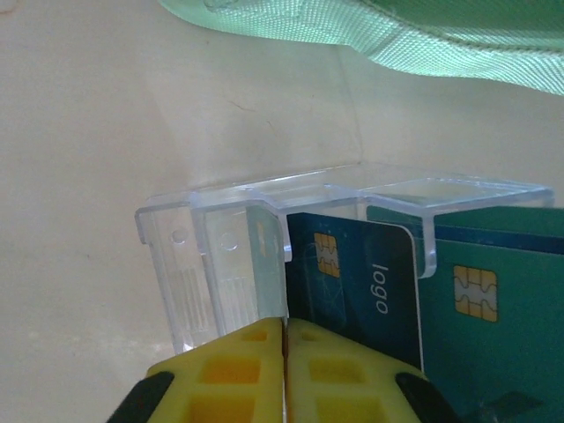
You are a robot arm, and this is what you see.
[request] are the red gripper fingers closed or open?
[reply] the gripper fingers are actually yellow, not red, and their tips look closed together.
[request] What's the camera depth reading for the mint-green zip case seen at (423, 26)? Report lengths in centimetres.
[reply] 9.3
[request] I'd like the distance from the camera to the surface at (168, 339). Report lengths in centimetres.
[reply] 16.5
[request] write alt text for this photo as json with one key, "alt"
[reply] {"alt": "a robot gripper in front of a clear holder with chip cards in it, on a pale surface with green fabric nearby"}
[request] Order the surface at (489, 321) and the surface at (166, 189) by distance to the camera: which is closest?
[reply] surface at (489, 321)
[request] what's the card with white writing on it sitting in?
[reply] it's sitting in a clear plastic holder, next to some teal green cards.
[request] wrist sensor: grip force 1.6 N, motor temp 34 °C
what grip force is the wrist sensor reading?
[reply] 1.6 N
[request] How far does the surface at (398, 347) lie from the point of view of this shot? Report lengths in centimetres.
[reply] 7.1
